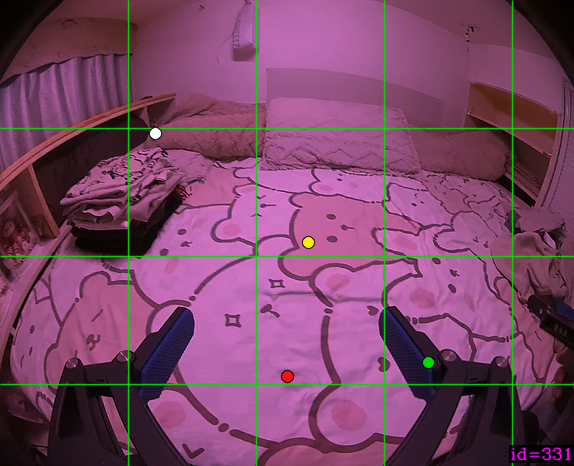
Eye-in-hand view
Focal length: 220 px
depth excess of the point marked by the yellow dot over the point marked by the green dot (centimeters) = 41.1
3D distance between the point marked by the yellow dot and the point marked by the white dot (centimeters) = 75.3
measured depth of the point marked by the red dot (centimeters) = 26.1
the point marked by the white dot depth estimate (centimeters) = 68.9
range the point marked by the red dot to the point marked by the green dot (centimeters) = 24.1
